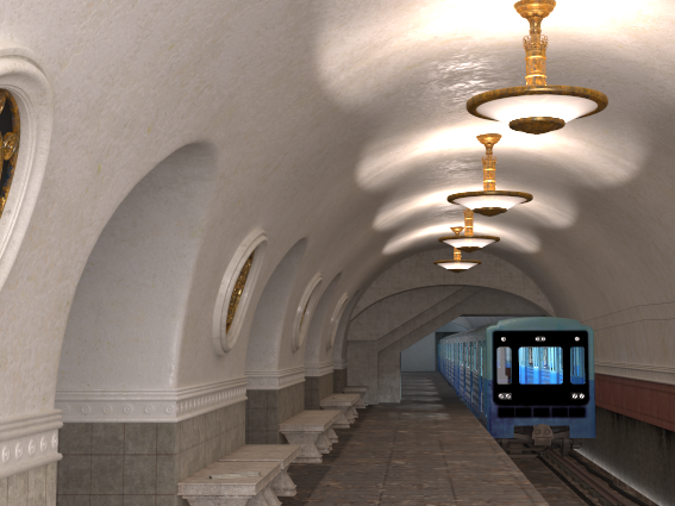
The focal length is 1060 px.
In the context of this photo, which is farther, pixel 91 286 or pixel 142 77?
pixel 91 286

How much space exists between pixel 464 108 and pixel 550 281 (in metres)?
13.8

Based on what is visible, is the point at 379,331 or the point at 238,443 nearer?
the point at 238,443

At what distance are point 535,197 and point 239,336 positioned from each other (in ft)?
23.1

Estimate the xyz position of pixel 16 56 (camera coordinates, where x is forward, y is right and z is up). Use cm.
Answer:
(383, -115, 70)

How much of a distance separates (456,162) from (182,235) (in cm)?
677

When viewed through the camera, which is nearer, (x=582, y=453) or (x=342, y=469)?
(x=342, y=469)

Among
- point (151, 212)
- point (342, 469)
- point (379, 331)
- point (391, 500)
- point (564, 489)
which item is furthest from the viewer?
point (379, 331)

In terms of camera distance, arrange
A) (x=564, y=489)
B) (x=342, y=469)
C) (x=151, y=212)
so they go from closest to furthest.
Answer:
(x=151, y=212) → (x=342, y=469) → (x=564, y=489)

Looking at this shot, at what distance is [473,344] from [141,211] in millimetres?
18977

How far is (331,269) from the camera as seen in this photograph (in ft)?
56.3

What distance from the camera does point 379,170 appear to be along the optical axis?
1269 centimetres

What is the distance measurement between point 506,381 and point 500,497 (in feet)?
33.9

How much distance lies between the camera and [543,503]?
10.4m

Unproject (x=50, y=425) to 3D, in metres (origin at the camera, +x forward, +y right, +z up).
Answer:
(5.34, -1.42, -0.86)

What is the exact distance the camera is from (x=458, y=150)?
43.2 ft

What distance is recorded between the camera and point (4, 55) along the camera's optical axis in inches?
146

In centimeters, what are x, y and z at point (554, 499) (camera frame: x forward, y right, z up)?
(1839, 380, -432)

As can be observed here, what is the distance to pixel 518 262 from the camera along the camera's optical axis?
25.4 m

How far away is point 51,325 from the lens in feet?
17.4

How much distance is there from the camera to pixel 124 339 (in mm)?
8226

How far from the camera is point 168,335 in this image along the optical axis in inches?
323

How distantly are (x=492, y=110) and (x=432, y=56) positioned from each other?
134cm
